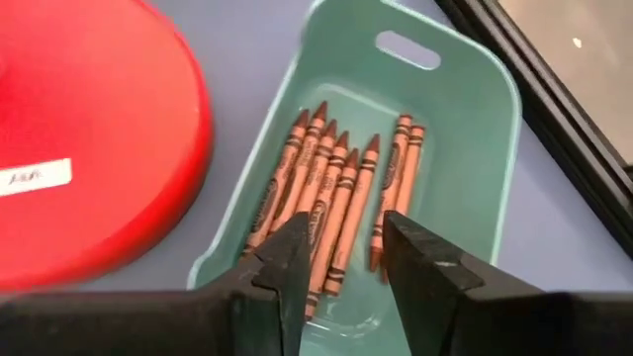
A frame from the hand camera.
Prompt: Dragging a cursor across the photo from the left edge to the right edge, which would it pass first, the light orange crayon near (289, 199) or the orange-brown crayon near (403, 128)?
Response: The light orange crayon

Prompt: If the photo were mistakenly rotated 180 degrees and then flipped top-to-bottom, which side of centre would the teal tray near (458, 97) be on, left or right?
Response: Left

Prompt: To carry the orange-brown crayon near (403, 128) over to the light orange crayon near (289, 199), should the arm head toward the right side of the frame?
Response: No

